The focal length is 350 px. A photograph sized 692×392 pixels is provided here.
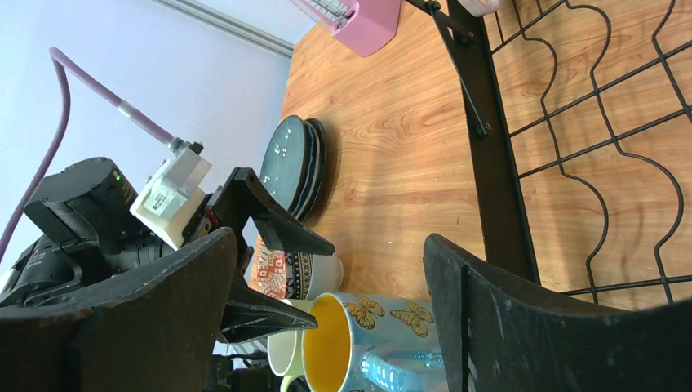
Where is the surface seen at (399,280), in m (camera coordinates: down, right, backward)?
(0.098, 0.065, -0.398)

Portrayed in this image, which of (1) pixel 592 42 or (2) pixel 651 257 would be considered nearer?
(2) pixel 651 257

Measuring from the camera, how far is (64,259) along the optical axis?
0.302 meters

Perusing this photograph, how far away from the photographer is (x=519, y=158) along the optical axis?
301 mm

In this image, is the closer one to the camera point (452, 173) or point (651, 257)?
point (651, 257)

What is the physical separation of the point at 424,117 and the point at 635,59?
20.8 cm

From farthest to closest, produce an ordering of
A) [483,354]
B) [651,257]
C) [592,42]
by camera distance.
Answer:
[592,42], [651,257], [483,354]

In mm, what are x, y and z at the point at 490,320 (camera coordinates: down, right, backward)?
(29, 34, -80)

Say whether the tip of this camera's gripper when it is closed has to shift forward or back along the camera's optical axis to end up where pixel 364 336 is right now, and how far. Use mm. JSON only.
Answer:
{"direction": "forward", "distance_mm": 114}

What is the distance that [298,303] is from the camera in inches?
15.70

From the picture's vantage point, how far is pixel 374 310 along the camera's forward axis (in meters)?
0.287

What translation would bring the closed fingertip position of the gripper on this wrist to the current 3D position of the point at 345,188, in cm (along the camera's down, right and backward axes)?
(-2.7, 1.1, -39.8)

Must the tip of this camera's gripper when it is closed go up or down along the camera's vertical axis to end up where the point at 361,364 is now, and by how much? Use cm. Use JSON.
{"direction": "down", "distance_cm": 10.6}

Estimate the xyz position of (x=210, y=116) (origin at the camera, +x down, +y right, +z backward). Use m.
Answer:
(-0.193, -0.328, -0.870)

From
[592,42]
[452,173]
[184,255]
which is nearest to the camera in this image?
[184,255]

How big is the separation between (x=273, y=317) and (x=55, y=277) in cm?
19.3

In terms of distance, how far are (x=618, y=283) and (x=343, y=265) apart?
0.347m

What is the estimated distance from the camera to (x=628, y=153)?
0.231 m

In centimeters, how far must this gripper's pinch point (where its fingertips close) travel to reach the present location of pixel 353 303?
15.5

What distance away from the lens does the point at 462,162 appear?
35.5 centimetres

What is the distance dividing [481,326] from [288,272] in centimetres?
36.6

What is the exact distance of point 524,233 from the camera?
25.1 cm

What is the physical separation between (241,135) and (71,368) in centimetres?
89.0

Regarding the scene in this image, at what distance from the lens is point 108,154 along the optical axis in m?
0.759

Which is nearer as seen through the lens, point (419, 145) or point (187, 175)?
point (187, 175)

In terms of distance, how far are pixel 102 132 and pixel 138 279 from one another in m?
0.830

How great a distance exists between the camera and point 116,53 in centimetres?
77.4
